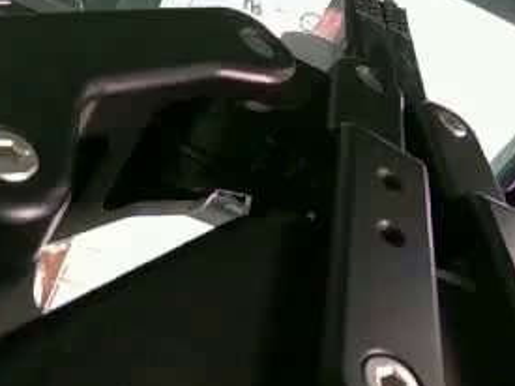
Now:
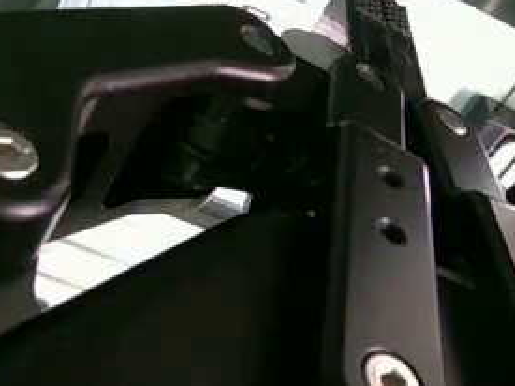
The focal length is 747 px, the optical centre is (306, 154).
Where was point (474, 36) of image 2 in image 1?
out of view
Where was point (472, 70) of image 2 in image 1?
out of view
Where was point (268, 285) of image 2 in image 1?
on the gripper
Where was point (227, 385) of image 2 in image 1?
on the gripper
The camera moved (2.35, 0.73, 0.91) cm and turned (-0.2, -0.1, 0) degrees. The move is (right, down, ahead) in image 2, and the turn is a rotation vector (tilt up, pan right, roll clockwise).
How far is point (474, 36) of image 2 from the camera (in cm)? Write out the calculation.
Same point in image 1: out of view, so can't triangulate
Depth ≈ 21.0 cm
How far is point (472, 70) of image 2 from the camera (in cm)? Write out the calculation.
Same point in image 1: out of view, so can't triangulate
Depth ≈ 21.7 cm
